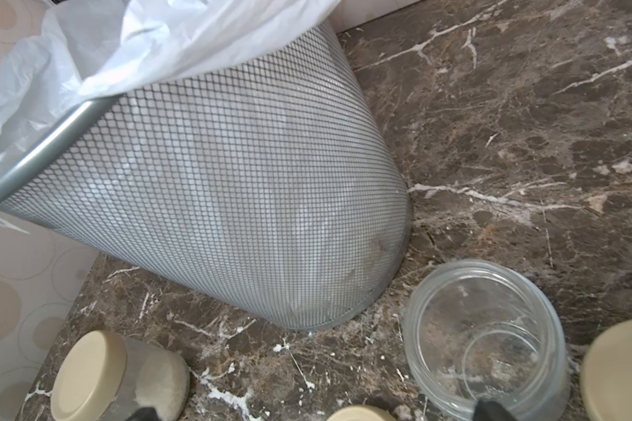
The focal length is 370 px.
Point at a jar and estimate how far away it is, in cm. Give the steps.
Pixel: (117, 376)
Opposite edges: (58, 371), (184, 401)
Apparent size = √((184 - 58)² + (401 - 371)²) = 130 px
True size ≈ 12.9 cm
Distance from the camera = focal length × true size / apparent size = 370 × 12.9 / 130 = 36.7 cm
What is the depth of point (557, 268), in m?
0.284
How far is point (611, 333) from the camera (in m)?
0.235
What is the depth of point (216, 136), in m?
0.190
